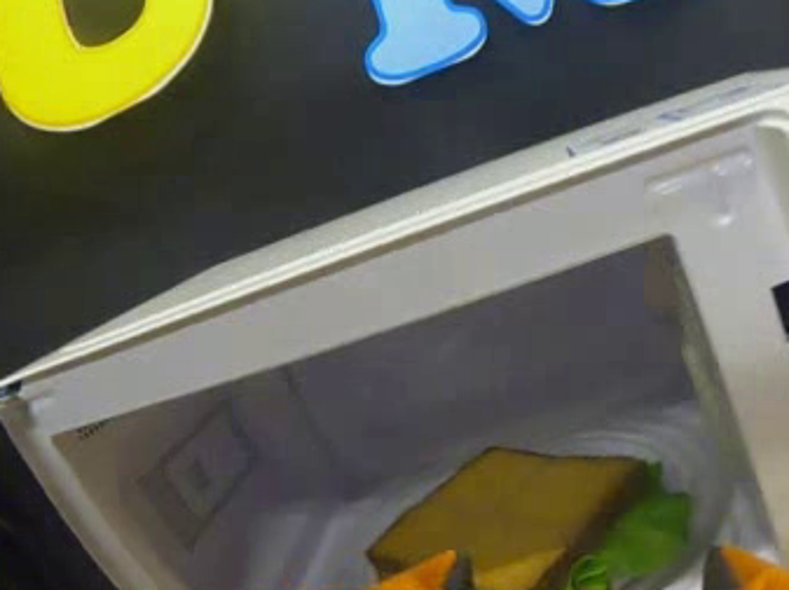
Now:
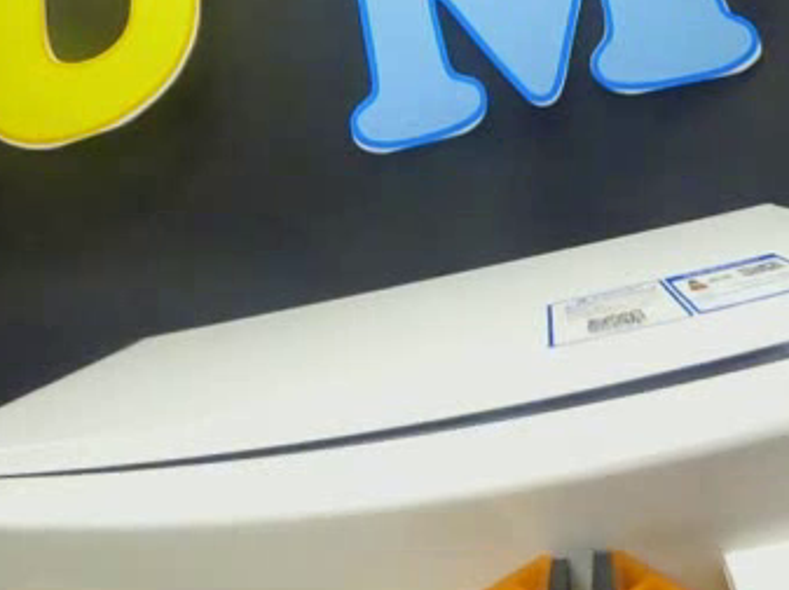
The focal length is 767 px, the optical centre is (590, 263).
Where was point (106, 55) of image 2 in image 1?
[128, 34]
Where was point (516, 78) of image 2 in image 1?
[509, 3]
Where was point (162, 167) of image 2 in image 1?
[192, 133]
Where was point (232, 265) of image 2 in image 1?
[276, 204]
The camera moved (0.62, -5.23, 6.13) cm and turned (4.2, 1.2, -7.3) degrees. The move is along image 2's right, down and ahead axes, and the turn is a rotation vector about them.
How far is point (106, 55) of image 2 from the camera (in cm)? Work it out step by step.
Match in image 1: (128, 34)
Lens distortion: too large to triangulate
Estimated depth ≈ 57.1 cm
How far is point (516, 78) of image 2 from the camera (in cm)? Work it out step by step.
Match in image 1: (509, 3)
Lens distortion: too large to triangulate
Estimated depth ≈ 59.9 cm
